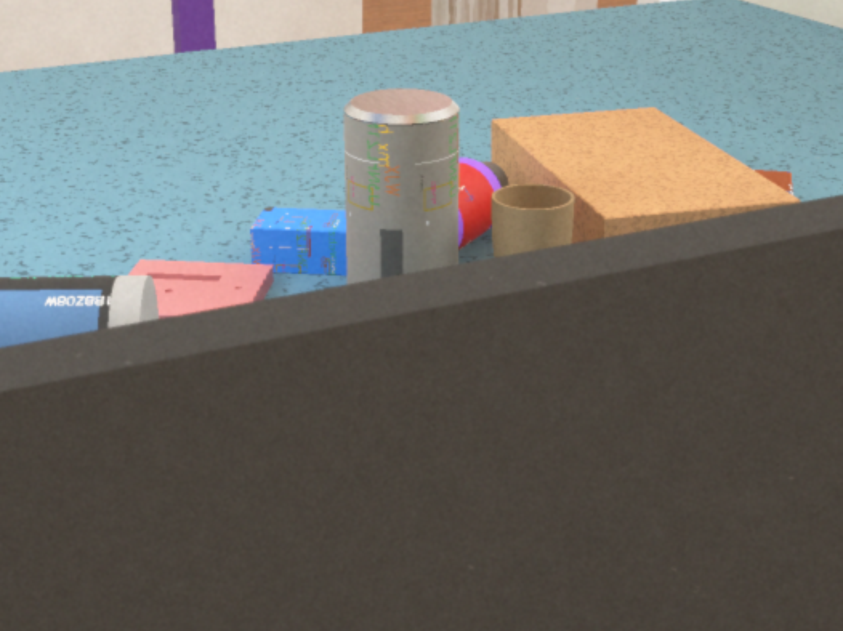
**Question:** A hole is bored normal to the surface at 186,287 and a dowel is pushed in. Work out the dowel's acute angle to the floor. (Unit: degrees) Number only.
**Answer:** 86

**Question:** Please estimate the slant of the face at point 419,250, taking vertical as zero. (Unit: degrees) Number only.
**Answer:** 0

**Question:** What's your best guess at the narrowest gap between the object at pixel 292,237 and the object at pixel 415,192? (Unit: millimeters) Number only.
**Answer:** 13

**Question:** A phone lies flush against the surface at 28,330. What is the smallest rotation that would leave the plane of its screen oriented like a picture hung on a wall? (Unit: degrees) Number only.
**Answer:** 34

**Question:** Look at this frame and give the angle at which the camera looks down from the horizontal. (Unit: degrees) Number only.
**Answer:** 23

